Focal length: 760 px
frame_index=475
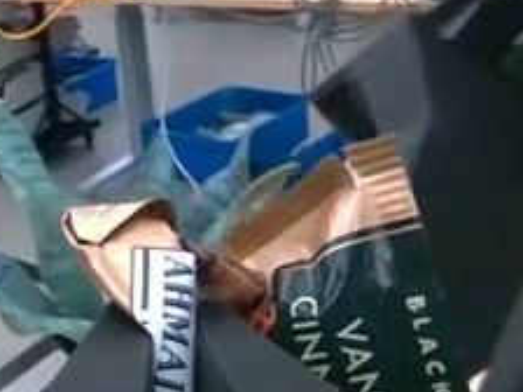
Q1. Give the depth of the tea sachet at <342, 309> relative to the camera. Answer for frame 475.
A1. Around 0.114 meters

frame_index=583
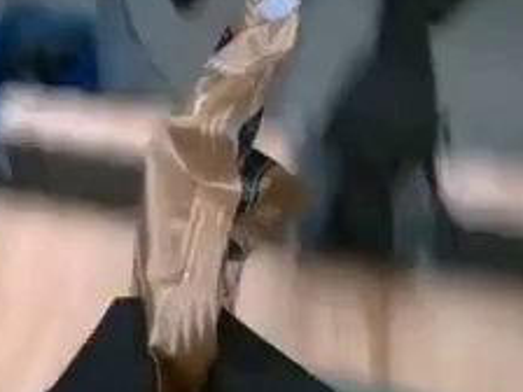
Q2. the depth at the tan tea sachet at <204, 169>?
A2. Around 0.092 meters

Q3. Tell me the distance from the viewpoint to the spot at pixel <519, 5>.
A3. Around 3.544 meters

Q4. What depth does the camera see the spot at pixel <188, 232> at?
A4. Around 0.091 meters

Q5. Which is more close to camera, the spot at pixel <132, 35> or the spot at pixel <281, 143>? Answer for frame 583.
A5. The spot at pixel <281, 143>

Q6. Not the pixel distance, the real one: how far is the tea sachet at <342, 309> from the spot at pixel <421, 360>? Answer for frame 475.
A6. Around 0.013 meters

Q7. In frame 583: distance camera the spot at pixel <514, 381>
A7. Around 0.590 meters

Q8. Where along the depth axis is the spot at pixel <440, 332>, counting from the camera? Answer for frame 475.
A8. Around 0.116 meters

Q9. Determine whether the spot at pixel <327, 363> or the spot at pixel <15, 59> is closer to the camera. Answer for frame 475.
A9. The spot at pixel <327, 363>

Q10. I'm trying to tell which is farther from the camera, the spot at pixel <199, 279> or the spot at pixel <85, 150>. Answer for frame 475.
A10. The spot at pixel <85, 150>

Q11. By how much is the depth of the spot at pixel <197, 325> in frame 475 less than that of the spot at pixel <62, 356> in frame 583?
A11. 0.453 meters

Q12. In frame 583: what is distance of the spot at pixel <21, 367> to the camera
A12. Around 0.532 meters

